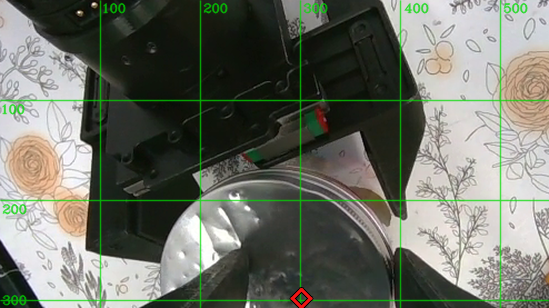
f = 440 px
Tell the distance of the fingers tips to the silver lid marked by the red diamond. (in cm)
~1.7 cm

